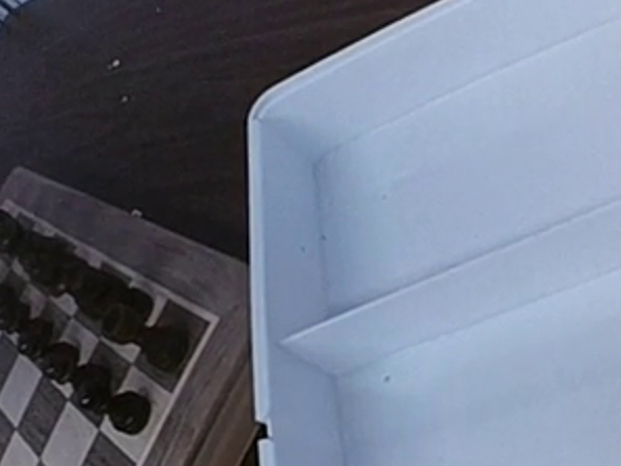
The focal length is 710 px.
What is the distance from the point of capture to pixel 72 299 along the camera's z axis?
0.327m

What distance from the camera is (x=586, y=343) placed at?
0.628ft

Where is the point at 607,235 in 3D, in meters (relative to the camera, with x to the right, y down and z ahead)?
(0.082, -0.001, 0.185)

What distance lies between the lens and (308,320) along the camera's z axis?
0.239 metres

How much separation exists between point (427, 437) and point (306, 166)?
12.7 centimetres

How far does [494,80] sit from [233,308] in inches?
5.11

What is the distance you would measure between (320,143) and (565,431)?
0.156 metres

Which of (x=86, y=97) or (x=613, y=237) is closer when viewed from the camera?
(x=613, y=237)

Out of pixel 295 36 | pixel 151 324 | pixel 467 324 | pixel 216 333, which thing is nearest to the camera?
pixel 467 324

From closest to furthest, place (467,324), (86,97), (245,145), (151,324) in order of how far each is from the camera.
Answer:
(467,324)
(151,324)
(245,145)
(86,97)

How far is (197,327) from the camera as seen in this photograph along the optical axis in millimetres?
261

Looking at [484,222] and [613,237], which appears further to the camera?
[484,222]

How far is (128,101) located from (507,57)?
268mm

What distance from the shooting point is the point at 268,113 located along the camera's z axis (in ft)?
0.904

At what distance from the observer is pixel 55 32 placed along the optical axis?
622mm

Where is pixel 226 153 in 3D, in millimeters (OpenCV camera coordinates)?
(-41, -39, 347)

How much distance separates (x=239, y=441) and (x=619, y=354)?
5.36 inches

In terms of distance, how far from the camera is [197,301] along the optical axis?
0.881 ft

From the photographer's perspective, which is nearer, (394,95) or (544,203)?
(544,203)

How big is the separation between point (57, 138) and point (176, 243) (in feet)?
0.802

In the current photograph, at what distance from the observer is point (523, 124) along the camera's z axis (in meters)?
0.243

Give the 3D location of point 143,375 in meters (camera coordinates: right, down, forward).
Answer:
(-0.066, 0.054, 0.267)

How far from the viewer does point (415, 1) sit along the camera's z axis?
0.322 m
